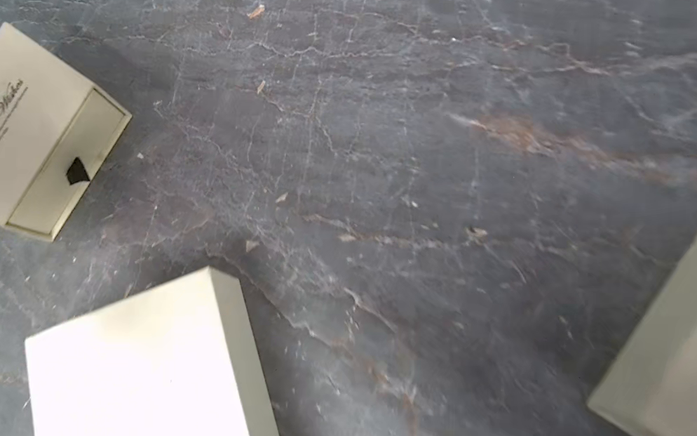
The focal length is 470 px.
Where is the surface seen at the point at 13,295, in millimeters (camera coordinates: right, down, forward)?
(-180, 39, 217)

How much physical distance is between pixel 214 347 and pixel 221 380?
1.2 cm

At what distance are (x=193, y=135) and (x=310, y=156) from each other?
6.1cm

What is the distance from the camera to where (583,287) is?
0.640 ft

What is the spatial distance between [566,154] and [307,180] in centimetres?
9.6

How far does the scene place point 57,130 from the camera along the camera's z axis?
7.70 inches

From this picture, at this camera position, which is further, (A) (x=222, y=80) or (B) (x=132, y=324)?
(A) (x=222, y=80)

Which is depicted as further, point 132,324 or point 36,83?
point 36,83

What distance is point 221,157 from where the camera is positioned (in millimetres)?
222

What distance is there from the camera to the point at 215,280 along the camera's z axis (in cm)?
17.8

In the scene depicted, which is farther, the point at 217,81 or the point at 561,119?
the point at 217,81

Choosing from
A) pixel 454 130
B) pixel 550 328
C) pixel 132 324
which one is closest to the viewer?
pixel 132 324

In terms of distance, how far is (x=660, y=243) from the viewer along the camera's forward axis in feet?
0.64

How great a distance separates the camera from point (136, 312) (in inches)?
6.86

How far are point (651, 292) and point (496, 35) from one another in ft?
0.34

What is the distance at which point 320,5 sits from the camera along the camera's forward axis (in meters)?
0.23

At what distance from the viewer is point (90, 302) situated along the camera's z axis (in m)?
0.21

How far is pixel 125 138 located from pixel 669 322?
0.23 m

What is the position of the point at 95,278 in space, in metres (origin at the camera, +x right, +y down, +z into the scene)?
(-0.127, 0.028, 0.215)

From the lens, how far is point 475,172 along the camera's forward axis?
0.21m

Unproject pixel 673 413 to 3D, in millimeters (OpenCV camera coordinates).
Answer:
(80, 48, 151)

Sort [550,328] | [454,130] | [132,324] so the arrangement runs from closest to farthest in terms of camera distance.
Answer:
[132,324] < [550,328] < [454,130]

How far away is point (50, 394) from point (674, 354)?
8.13 inches
